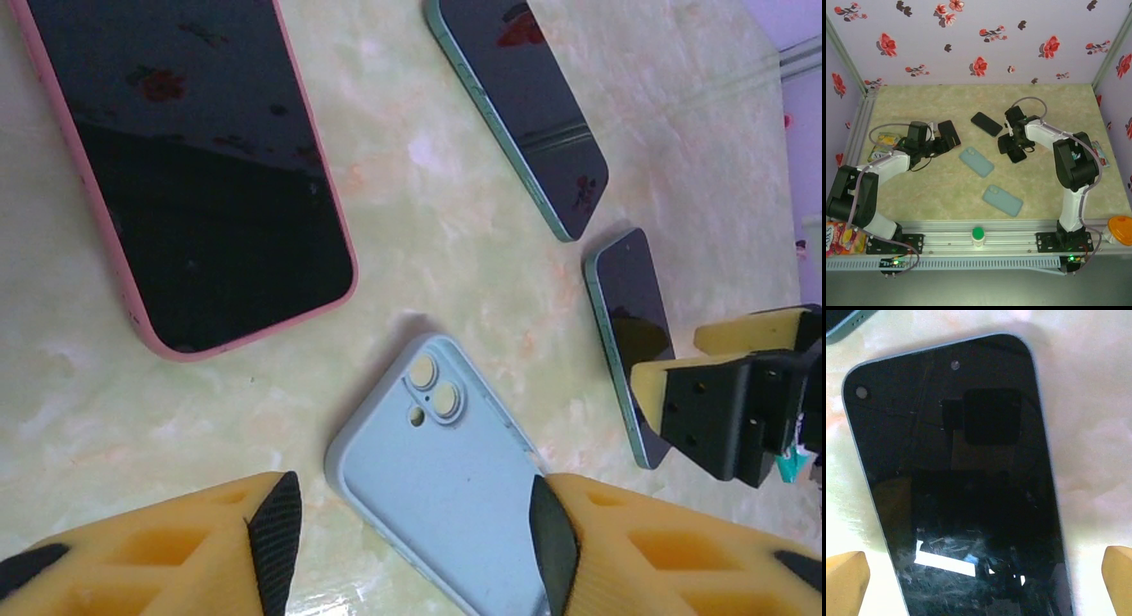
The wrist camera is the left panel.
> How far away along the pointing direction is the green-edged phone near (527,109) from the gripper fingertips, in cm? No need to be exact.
Something like 21 centimetres.
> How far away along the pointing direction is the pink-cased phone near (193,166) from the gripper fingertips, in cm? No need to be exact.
Something like 8 centimetres.
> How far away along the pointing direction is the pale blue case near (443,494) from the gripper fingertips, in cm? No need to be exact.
Something like 8 centimetres.
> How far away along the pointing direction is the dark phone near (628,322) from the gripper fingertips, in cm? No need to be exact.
Something like 20 centimetres.
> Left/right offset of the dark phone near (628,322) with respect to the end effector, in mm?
Roughly 129 millimetres to the right for the dark phone near (628,322).
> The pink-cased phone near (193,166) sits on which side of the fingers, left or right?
Left for the pink-cased phone near (193,166).
